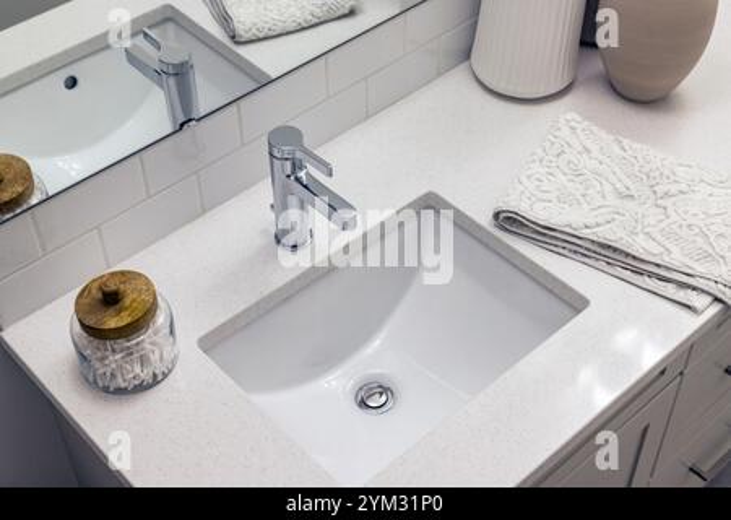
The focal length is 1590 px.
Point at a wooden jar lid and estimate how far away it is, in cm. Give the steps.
Pixel: (117, 306)
Edges: (77, 317), (156, 293)
Size in the image = √((156 - 77)² + (317 - 293)²) = 83 px
Physical size ≈ 8.1 cm
Distance = focal length × physical size / size in the image = 1590 × 8.1 / 83 = 155.2 cm
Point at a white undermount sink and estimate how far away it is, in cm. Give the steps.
Pixel: (390, 348)
Edges: (250, 397), (566, 286)
Size in the image = √((566 - 250)² + (397 - 286)²) = 335 px
Physical size ≈ 37.4 cm
Distance = focal length × physical size / size in the image = 1590 × 37.4 / 335 = 177.5 cm
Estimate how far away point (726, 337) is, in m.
1.846
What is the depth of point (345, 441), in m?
1.724
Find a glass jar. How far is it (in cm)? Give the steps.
Pixel: (124, 333)
Edges: (111, 273), (135, 392)
Size in the image = √((135 - 111)² + (392 - 273)²) = 121 px
Physical size ≈ 11.9 cm
Distance = focal length × physical size / size in the image = 1590 × 11.9 / 121 = 156.4 cm
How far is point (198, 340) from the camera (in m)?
1.649
